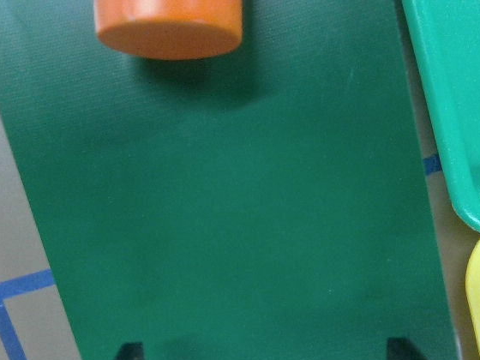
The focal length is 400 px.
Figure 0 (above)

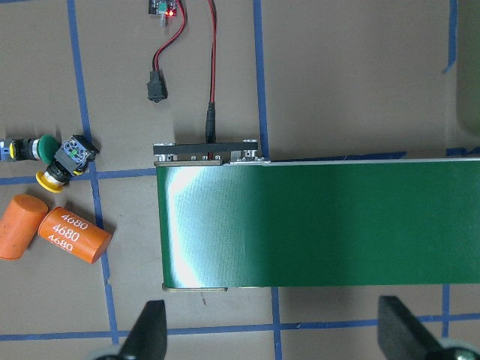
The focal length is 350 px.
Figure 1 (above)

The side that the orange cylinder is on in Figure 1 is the left.
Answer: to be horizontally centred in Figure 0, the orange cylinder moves right.
